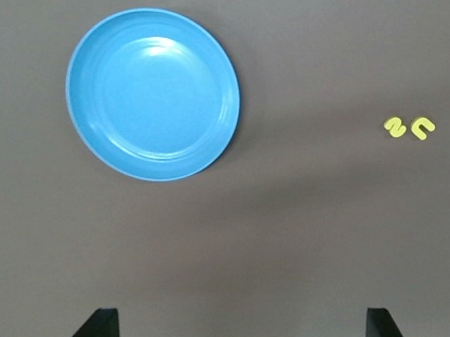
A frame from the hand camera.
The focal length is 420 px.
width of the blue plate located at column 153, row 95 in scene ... 19.7 centimeters
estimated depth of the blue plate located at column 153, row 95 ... 49.3 centimeters
